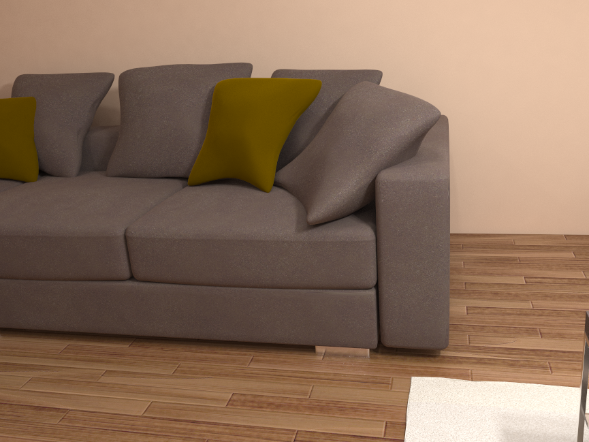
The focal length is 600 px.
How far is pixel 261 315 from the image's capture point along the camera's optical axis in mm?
2436

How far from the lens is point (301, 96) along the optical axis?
267 centimetres

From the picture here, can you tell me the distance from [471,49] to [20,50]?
2.82 m

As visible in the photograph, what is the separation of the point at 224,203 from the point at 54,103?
1457mm

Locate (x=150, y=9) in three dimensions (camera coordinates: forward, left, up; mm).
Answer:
(3612, 869, 1271)

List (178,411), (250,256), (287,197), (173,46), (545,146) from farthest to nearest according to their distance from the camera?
(173,46)
(545,146)
(287,197)
(250,256)
(178,411)

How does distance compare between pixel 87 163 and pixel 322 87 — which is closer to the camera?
pixel 322 87

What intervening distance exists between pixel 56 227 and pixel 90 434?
2.91 ft

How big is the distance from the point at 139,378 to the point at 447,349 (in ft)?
4.02

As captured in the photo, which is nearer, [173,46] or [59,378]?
[59,378]

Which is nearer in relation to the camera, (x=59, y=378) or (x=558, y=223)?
(x=59, y=378)

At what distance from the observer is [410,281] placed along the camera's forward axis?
7.35 feet

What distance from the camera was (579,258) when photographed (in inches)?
124

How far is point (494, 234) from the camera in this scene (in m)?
3.57

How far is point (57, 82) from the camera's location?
3.50m

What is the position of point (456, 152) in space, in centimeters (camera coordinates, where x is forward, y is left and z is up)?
(347, -94, 40)

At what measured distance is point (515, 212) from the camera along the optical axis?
11.5ft

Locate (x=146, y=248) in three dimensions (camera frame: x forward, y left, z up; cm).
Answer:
(245, 60, -11)

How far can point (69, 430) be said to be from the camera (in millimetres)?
2127

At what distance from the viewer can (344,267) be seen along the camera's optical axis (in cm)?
227

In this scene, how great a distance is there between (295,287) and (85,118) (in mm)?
1794

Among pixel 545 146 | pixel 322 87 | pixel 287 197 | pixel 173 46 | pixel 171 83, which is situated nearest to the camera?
pixel 287 197

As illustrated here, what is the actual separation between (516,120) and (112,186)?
2201 mm
